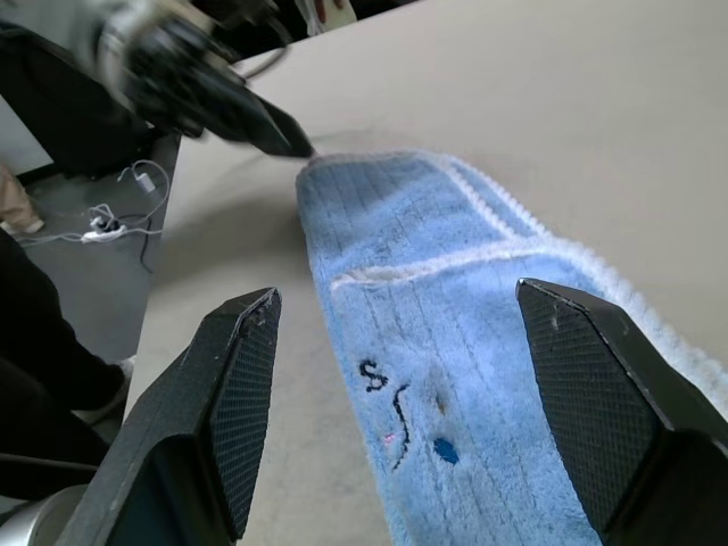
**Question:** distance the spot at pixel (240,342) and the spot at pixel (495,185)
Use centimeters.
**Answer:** Straight line: 20.8 cm.

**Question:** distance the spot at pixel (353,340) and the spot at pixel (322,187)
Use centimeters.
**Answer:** Straight line: 12.5 cm.

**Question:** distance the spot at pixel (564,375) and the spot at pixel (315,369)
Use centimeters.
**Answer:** Straight line: 13.6 cm.

